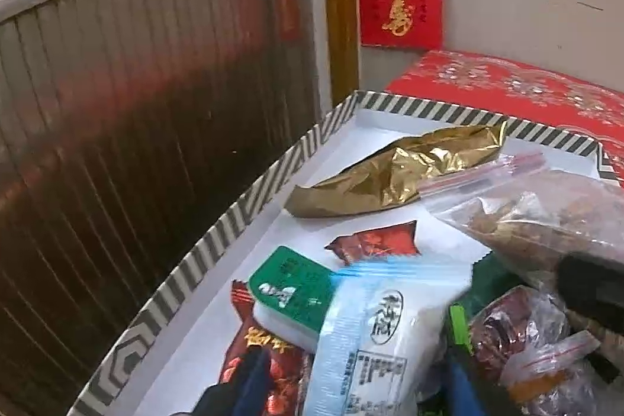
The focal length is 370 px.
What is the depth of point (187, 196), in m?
0.436
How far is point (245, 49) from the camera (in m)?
0.448
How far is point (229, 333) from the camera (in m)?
0.171
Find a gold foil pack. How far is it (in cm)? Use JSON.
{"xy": [380, 181], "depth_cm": 22.4}
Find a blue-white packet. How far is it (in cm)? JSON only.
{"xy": [380, 337], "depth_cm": 10.0}
